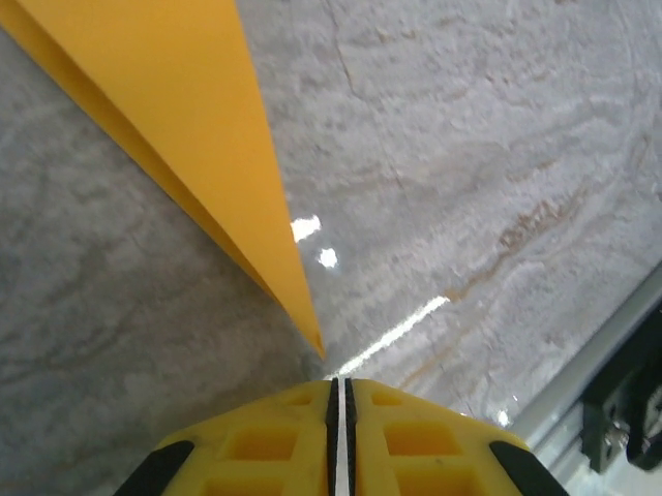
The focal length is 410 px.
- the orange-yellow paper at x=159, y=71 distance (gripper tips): 7.5 centimetres
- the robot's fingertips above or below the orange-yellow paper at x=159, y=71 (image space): below
